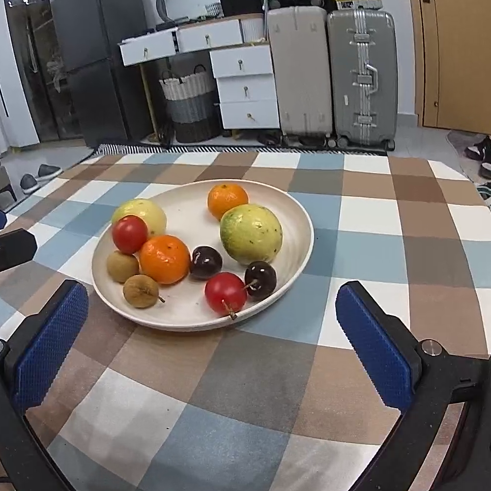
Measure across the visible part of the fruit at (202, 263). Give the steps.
Real size ≈ 2.8 cm
Opposite edges: (191, 263), (222, 263)
Apparent size = 222 - 191 = 31 px
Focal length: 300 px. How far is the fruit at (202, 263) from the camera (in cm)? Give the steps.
Depth = focal length · real size / apparent size = 300 · 2.8 / 31 = 27.1 cm
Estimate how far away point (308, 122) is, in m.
1.768
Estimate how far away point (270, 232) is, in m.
0.250
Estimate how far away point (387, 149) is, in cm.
160.7
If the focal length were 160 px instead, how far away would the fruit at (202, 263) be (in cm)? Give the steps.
Depth = focal length · real size / apparent size = 160 · 2.8 / 31 = 14.5 cm
